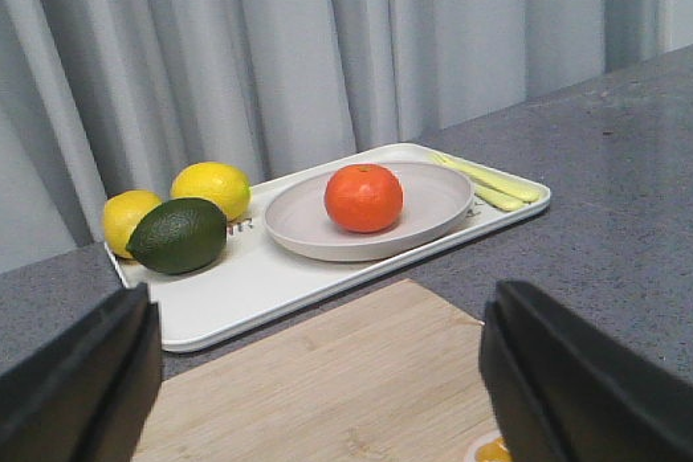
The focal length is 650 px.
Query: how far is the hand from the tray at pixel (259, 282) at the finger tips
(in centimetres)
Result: 42.7 centimetres
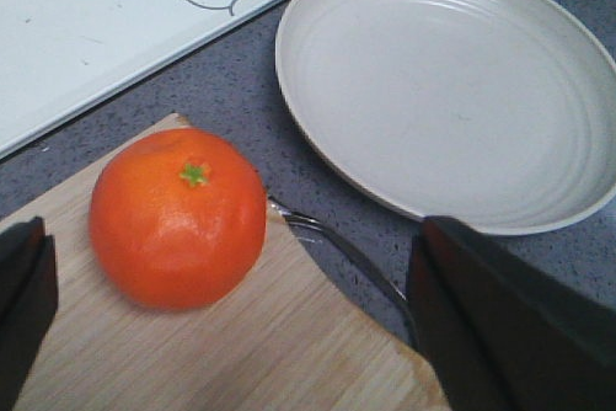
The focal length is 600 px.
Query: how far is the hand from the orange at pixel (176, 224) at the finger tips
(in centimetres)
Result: 10.6 centimetres
